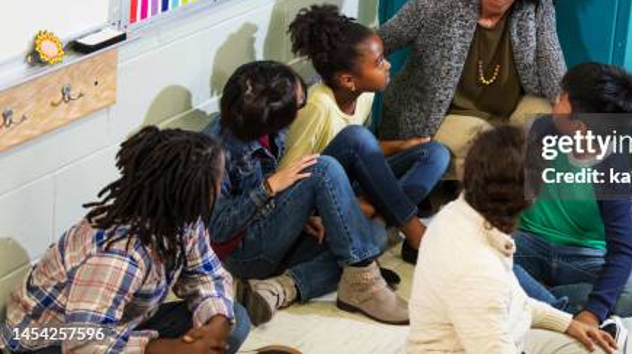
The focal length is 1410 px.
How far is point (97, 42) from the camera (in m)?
3.080
